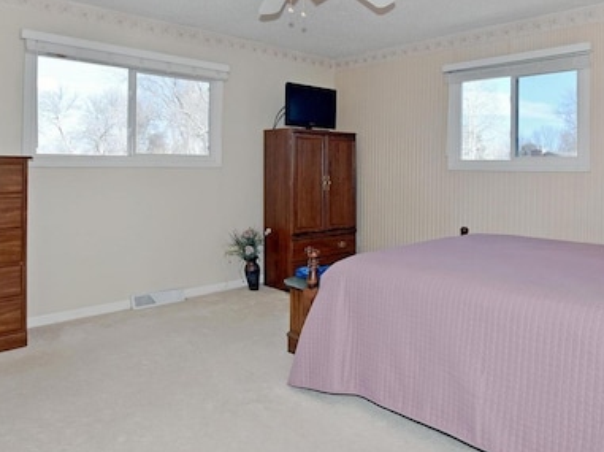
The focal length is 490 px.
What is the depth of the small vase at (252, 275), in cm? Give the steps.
Opposite edges: (251, 260), (256, 291)
Real span ≈ 29.6 cm
Span in pixels = √((256 − 251)² + (291 − 260)²) = 31 px
Distance = focal length × real span / span in pixels = 490 × 29.6 / 31 = 467.9 cm
